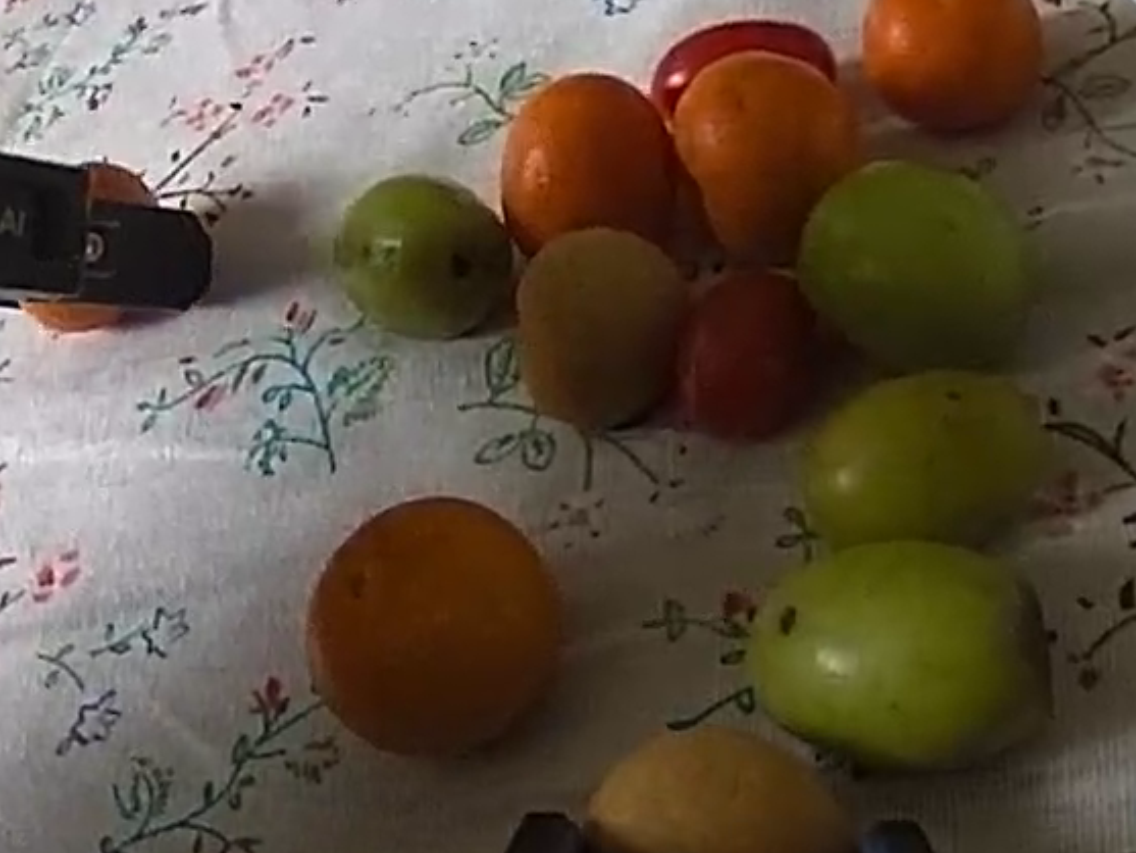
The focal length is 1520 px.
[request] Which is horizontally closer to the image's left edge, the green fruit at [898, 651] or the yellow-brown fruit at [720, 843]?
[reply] the yellow-brown fruit
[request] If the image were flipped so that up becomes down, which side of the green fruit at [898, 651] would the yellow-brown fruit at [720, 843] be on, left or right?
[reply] left
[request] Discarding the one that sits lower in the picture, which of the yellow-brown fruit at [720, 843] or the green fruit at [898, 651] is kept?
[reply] the green fruit
